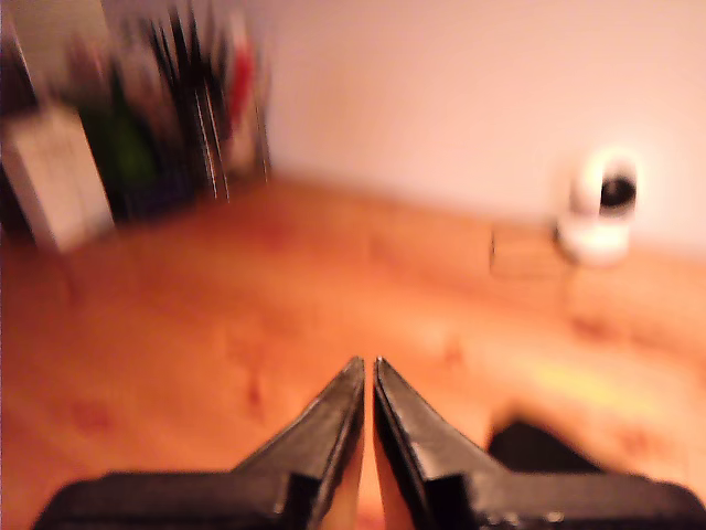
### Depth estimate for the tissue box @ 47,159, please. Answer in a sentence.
It's roughly 0.663 metres from the lens.

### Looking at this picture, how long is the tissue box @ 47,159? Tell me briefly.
0.181 metres or so.

